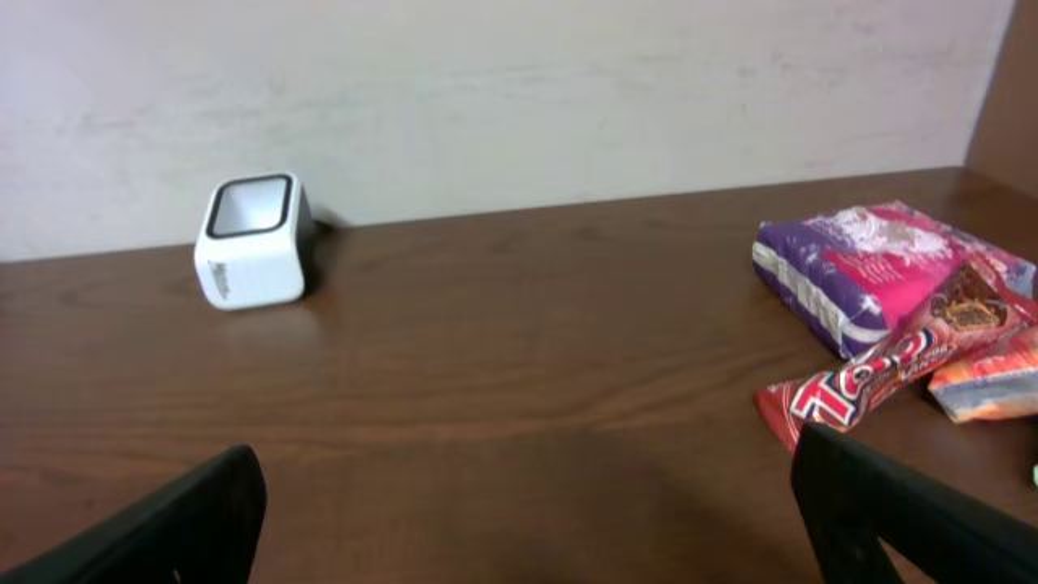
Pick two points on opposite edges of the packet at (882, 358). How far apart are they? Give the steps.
Real size ≈ 16.6 cm
Opposite edges: (767, 423), (1006, 288)
Apparent size = √((1006 − 767)² + (423 − 288)²) = 274 px
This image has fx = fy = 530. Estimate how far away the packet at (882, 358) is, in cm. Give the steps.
Depth = focal length × real size / apparent size = 530 × 16.6 / 274 = 32.1 cm
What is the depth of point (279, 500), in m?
0.30
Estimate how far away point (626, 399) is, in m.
0.34
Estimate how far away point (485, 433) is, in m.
0.33
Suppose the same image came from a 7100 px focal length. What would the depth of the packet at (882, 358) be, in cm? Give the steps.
Depth = focal length × real size / apparent size = 7100 × 16.6 / 274 = 430.1 cm
